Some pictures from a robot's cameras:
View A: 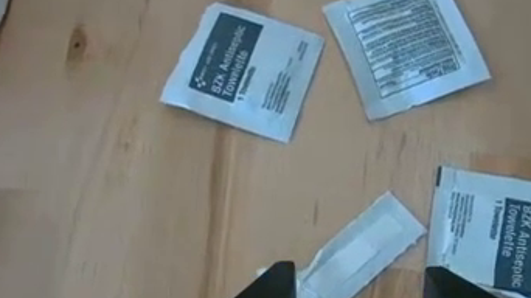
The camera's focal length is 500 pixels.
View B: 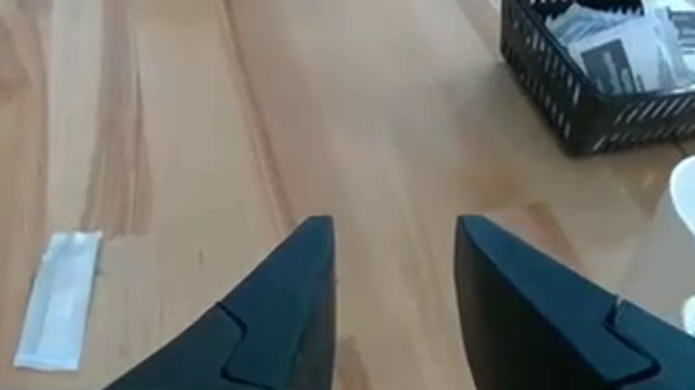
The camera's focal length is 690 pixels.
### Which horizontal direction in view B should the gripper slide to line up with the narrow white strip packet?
left

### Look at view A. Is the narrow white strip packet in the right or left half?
right

